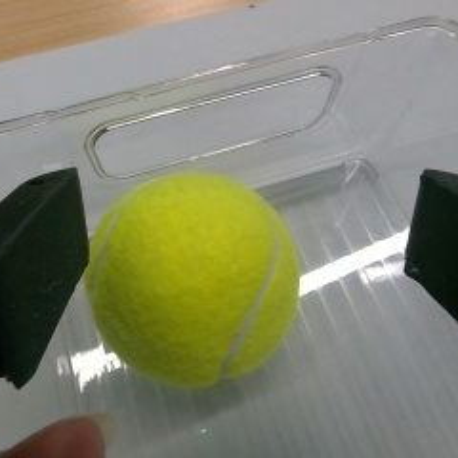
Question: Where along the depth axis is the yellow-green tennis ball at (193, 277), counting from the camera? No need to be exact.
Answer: 0.11 m

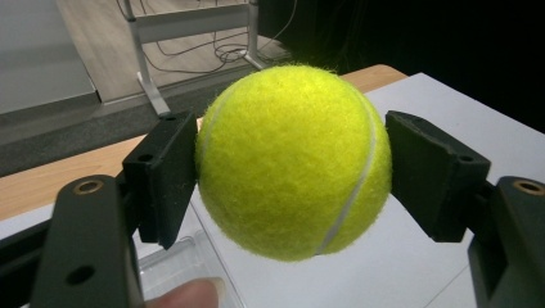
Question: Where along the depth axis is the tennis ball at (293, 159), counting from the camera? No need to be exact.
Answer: 0.08 m

